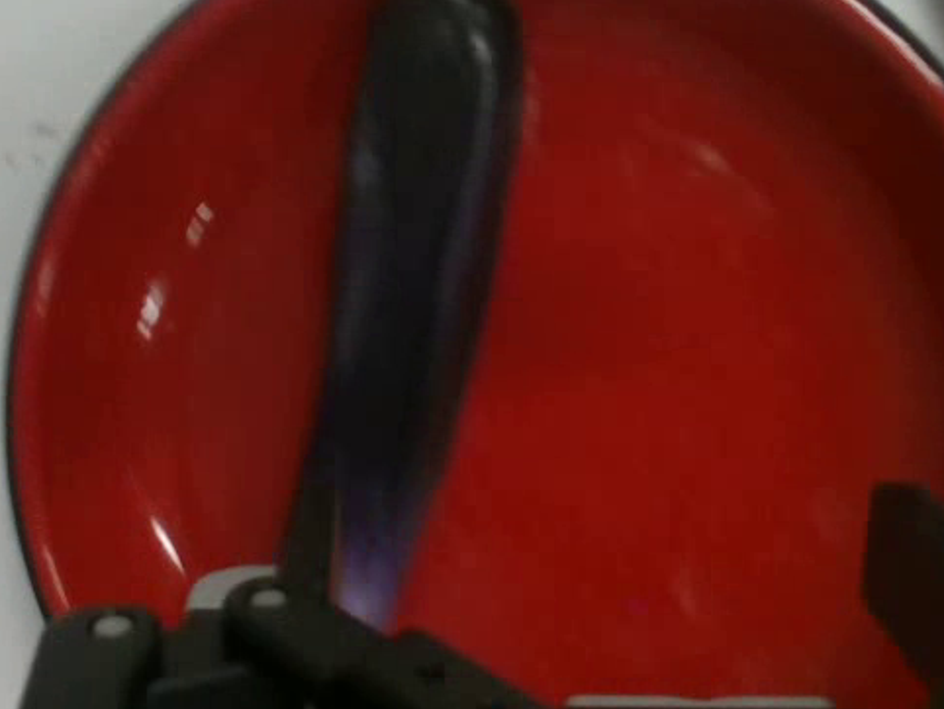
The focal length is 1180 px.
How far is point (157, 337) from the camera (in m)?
0.318
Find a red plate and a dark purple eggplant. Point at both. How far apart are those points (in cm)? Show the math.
Red plate: pixel (711, 341), depth ≈ 31.1 cm
Dark purple eggplant: pixel (408, 283), depth ≈ 29.4 cm
Difference across the image ≈ 8.1 cm
Depth difference = 31.1 - 29.4 = 1.7 cm
Straight-line distance = √(difference across the image² + depth difference²) = √(8.1² + 1.7²) = 8.3 cm
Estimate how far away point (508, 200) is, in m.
0.308
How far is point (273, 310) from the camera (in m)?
0.317
